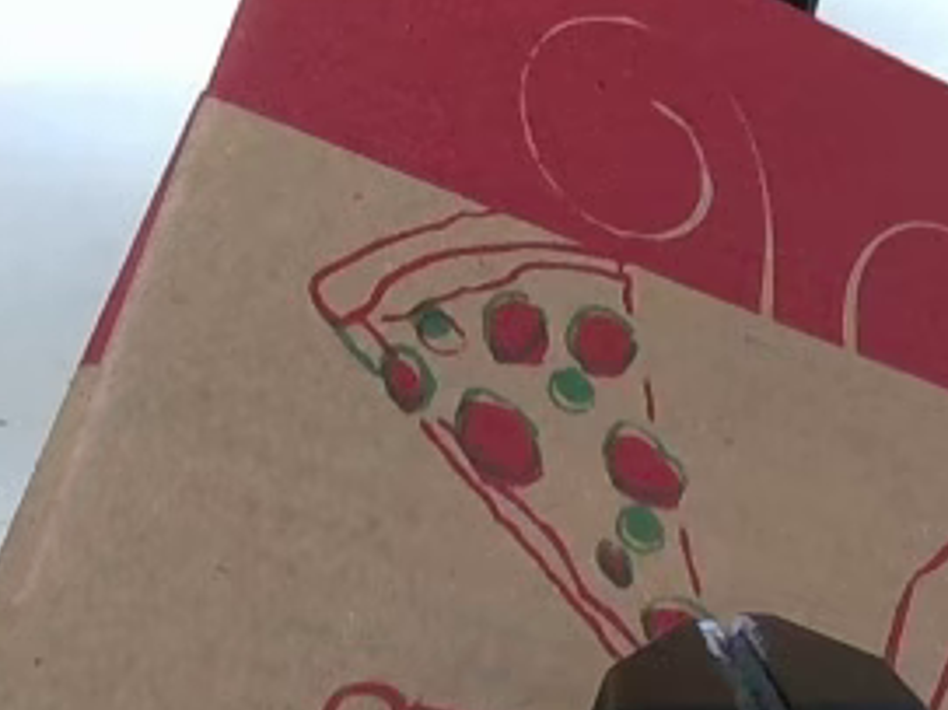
Q: The pizza @ (494, 334) length in cm?
A: 3.6
Q: how far away is the pizza @ (494, 334) from the camera in this shot
[cm]
A: 11.6
